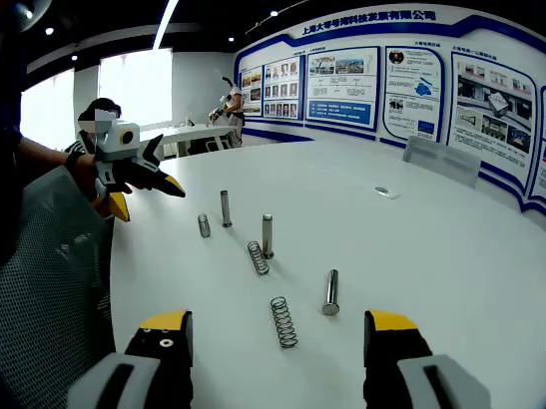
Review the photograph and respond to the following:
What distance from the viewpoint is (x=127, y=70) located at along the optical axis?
2.782 m

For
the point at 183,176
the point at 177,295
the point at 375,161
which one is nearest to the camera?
the point at 177,295

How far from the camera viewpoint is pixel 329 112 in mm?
2504

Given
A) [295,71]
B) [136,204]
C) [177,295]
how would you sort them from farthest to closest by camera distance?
[295,71] > [136,204] > [177,295]

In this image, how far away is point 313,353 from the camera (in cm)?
14.3

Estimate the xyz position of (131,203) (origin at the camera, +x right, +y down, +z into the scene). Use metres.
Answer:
(-0.331, -0.008, 0.414)

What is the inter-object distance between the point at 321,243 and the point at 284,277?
0.087 metres

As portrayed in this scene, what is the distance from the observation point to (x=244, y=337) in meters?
0.158

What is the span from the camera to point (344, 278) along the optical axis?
0.226m

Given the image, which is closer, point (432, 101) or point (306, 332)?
point (306, 332)

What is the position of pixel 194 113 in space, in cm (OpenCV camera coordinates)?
(-171.8, -200.0, 407.9)

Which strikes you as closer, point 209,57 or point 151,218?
point 151,218

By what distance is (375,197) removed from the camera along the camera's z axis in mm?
454

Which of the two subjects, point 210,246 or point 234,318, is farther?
point 210,246

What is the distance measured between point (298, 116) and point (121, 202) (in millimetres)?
3129

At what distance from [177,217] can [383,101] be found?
2306 mm

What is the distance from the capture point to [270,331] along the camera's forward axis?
16.5cm

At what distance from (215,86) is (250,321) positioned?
497.4 centimetres

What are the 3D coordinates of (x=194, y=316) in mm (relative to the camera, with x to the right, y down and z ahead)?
(-78, 108, 175)

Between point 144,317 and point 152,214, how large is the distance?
24.4cm

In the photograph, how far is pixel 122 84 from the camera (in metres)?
2.855

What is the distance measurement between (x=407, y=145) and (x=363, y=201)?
2.446 ft

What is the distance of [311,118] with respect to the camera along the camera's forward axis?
278.6 cm
